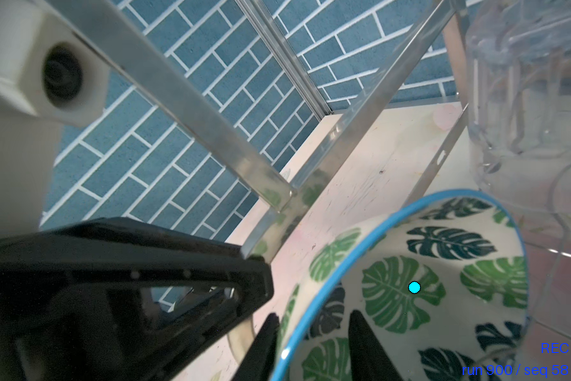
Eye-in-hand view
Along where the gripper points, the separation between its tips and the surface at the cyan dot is 0.8 in.
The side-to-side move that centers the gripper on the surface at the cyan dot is 2.2 in right.
